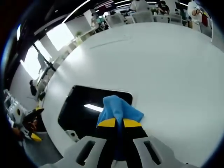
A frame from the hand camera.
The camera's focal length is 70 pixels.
Checking the spot at <133, 56> against the blue cloth at <118, 109>, the farther from the camera turns out to be the spot at <133, 56>.
Comparing the spot at <52, 77> with the spot at <80, 42>, the object at greater depth is the spot at <80, 42>.
The spot at <133, 56> lies at a distance from the blue cloth at <118, 109> of about 19.3 cm.
The z-distance from the camera to the spot at <113, 113> is 11.6 cm.
The estimated depth of the spot at <105, 23> from the camera is 287.6 cm.
From the lens, the spot at <161, 81> is about 14.9 cm away.
Relative to the camera, the spot at <127, 46> sits at a depth of 29.2 cm.
Straight-line distance, the spot at <127, 46> to the spot at <113, 113>: 28.5 cm.
